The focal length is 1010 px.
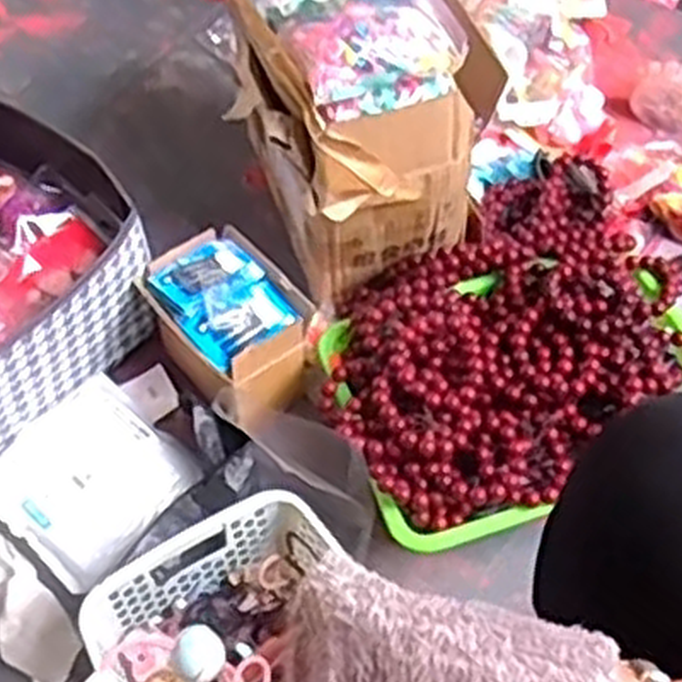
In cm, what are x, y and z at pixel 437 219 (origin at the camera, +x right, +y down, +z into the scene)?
(9.2, -11.7, 96.6)

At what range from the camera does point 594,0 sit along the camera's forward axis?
137.6 cm

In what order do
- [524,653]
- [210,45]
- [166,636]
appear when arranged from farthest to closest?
[210,45] > [166,636] > [524,653]

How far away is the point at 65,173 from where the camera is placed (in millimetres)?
981

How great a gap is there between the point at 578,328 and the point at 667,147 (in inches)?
16.34

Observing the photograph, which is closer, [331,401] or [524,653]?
[524,653]

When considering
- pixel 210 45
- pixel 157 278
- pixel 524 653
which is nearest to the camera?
pixel 524 653

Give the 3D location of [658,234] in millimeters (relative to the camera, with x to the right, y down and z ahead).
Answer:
(332, -111, 1051)

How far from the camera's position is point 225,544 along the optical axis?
82.0 cm

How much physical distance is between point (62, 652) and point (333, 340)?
34.9 centimetres

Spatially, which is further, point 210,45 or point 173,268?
point 210,45

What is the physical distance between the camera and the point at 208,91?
125.2 cm

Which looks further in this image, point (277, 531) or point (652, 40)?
point (652, 40)

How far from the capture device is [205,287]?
0.902 metres

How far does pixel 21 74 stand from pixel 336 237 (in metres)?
0.597

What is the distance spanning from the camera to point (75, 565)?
85.2 cm

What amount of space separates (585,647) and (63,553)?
0.608m

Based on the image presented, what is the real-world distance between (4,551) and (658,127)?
2.864 ft

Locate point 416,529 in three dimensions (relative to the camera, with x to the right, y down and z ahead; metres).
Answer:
(0.061, 0.152, 0.821)

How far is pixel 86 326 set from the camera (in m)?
0.880

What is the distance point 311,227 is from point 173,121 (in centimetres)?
36.5

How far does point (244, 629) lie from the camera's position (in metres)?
0.820

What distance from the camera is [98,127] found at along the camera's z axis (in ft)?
4.003
